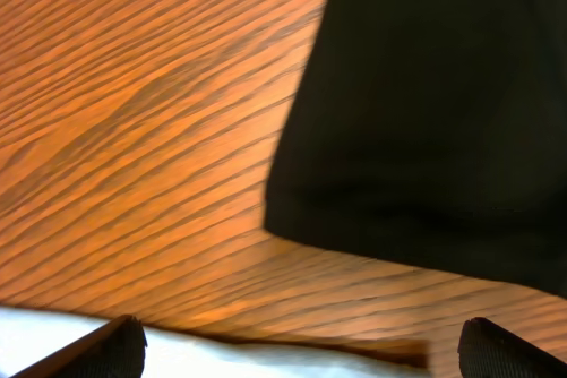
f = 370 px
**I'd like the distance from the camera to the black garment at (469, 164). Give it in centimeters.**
16.1

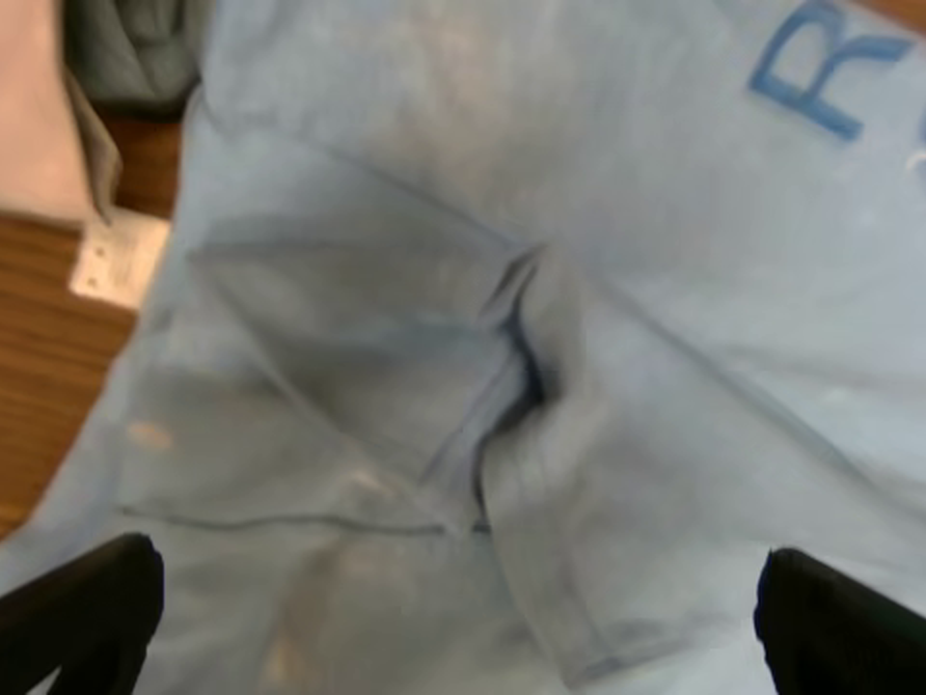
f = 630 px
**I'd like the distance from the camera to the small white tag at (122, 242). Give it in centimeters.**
17.8

